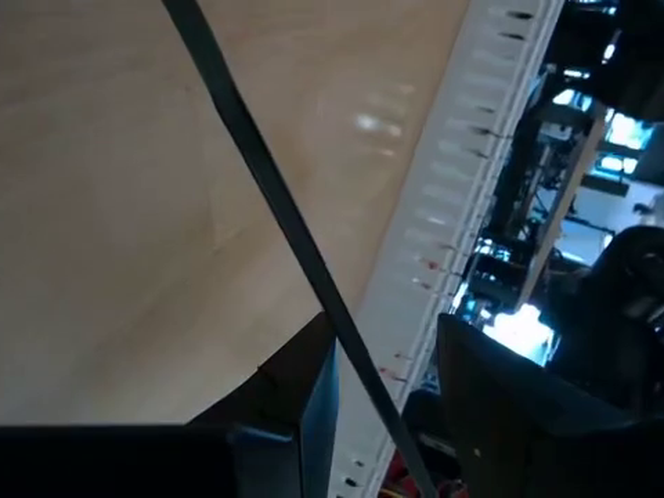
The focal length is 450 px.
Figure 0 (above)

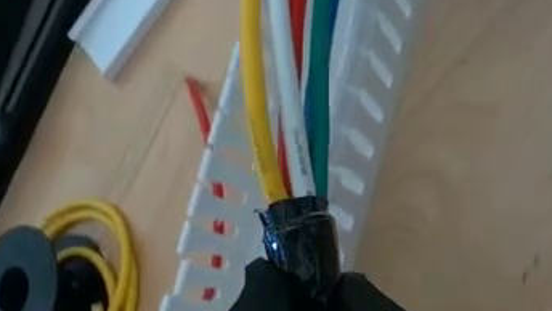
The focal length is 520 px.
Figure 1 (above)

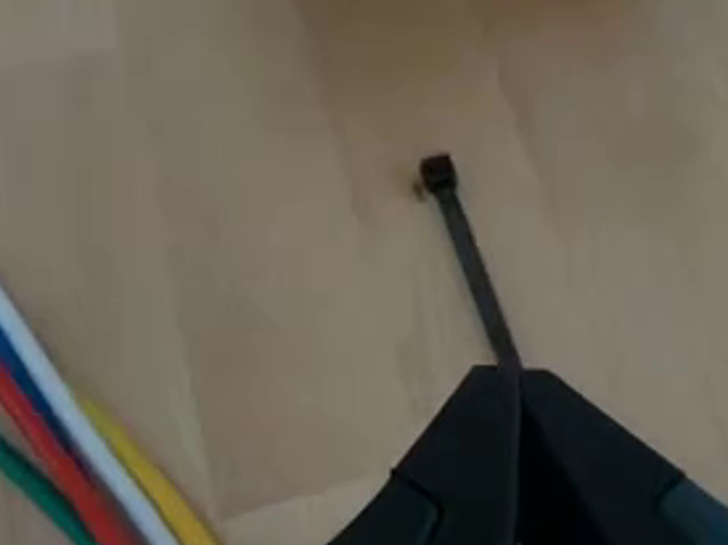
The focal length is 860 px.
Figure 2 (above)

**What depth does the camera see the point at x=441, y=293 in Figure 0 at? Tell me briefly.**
I'd estimate 275 mm.

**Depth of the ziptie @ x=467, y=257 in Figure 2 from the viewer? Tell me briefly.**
Its depth is about 200 mm.

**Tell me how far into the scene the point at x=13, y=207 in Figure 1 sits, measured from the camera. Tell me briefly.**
Maybe 332 mm.

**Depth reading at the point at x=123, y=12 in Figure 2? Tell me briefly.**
The depth is 226 mm.

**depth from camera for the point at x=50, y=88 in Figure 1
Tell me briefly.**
The camera is 338 mm from the point at x=50, y=88 in Figure 1.

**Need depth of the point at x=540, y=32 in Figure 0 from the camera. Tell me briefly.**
The depth is 261 mm.

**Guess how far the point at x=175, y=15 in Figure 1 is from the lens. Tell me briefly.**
Roughly 298 mm from the viewpoint.

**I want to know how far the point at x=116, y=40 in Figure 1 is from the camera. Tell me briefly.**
Looks like 316 mm.

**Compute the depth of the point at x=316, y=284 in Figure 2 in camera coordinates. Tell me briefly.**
Estimated at 199 mm.

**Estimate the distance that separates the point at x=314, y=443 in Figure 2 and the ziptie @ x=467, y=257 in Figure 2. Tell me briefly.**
55 mm

